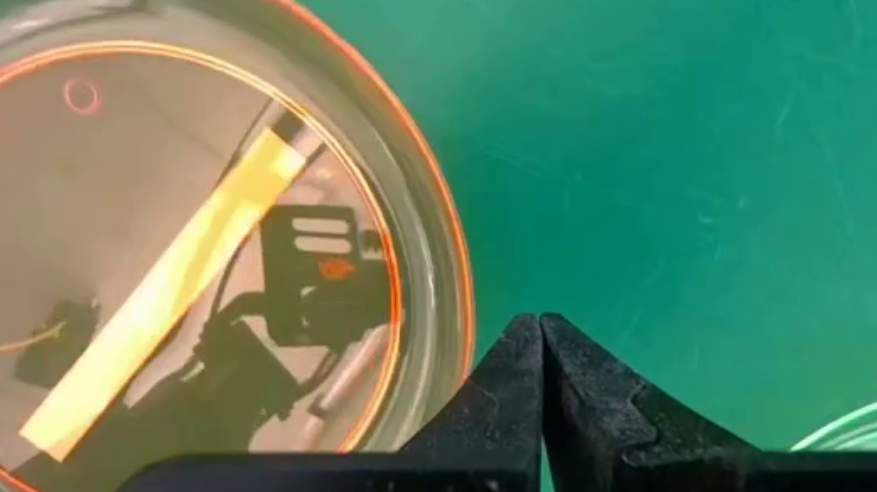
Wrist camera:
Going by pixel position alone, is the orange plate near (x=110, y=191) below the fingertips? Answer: no
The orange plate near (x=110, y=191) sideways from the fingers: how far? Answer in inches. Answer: 3.8 to the left
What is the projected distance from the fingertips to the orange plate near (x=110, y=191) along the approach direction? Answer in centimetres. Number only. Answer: 2.6
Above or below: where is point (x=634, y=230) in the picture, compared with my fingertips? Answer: above
